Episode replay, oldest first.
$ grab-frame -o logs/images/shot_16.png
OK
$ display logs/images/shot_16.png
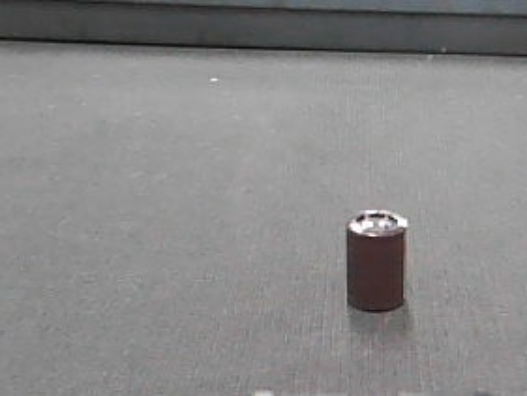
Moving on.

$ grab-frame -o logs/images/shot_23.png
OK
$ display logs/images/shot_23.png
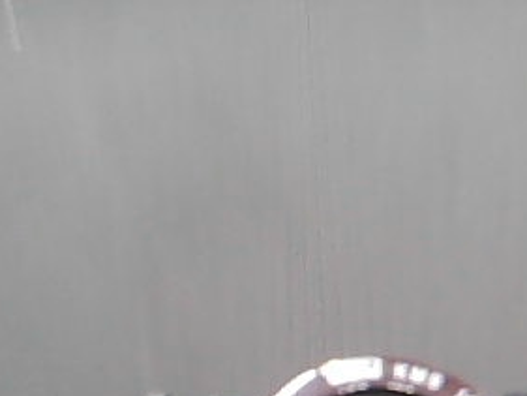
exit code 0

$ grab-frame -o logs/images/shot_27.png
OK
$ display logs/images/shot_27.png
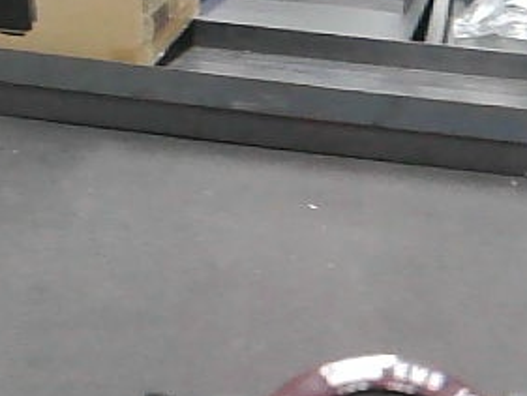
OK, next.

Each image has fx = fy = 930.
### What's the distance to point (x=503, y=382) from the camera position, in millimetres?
approximately 647 millimetres

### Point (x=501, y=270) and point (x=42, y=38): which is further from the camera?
point (x=42, y=38)

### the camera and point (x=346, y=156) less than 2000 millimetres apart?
yes

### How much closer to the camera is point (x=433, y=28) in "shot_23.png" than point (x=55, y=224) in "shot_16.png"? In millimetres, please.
107 millimetres

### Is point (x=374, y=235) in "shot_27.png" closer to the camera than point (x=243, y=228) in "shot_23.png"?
no

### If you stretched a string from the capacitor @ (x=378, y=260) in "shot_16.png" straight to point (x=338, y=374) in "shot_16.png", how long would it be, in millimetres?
approximately 61 millimetres

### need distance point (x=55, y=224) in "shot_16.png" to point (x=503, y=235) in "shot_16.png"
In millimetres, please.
approximately 256 millimetres

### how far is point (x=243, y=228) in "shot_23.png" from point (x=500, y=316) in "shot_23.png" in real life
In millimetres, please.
approximately 88 millimetres

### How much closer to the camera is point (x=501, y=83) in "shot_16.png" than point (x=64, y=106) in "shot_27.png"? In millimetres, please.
183 millimetres

